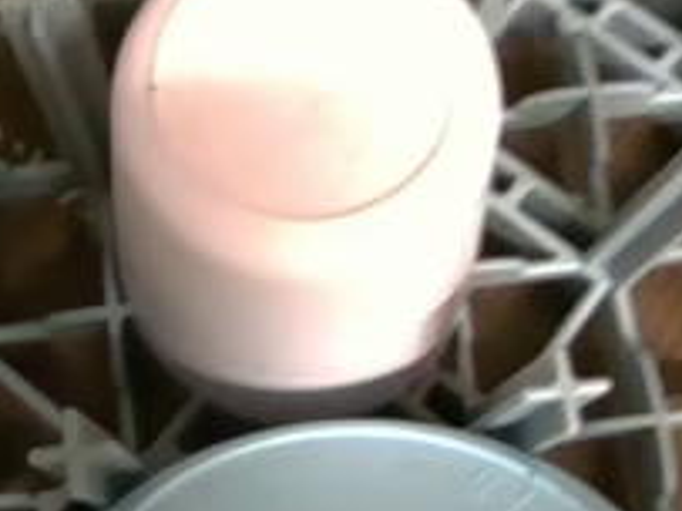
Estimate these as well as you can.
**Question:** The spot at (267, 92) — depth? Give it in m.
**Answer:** 0.158

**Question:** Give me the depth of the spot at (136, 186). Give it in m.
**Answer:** 0.161

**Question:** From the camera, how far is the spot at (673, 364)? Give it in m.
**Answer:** 0.259

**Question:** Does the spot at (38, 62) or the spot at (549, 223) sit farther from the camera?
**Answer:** spot at (549, 223)

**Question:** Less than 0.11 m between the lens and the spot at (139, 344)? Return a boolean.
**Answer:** false

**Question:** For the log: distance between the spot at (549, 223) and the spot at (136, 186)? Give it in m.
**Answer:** 0.125

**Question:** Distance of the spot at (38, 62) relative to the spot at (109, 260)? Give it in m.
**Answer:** 0.064

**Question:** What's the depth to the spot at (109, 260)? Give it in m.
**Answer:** 0.248

